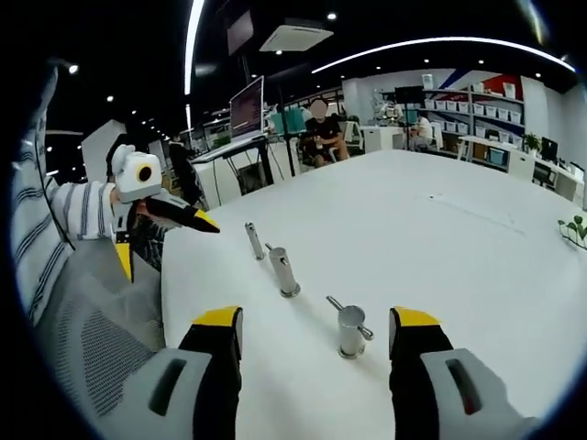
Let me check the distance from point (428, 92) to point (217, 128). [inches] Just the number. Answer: 223.3
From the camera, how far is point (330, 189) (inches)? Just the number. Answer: 21.2
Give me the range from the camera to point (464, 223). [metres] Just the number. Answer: 0.288
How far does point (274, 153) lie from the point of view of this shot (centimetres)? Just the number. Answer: 212.5
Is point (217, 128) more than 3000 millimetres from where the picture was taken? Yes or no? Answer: Yes.
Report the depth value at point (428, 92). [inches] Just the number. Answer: 127.3
